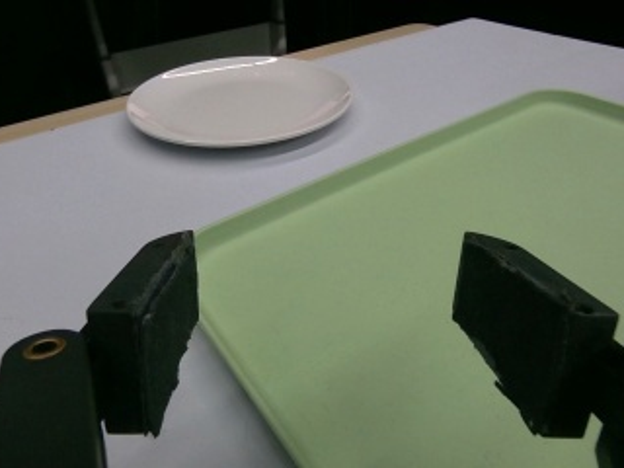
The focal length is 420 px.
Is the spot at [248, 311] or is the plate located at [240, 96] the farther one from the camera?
the plate located at [240, 96]
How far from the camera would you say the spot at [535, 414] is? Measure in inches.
Depth: 3.1 in.
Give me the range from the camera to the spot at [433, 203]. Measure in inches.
Around 10.9 in.
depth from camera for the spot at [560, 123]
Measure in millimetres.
It's 364 mm away.
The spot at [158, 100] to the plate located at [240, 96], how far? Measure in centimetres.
About 7.9 cm.
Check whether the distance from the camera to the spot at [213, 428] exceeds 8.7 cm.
yes
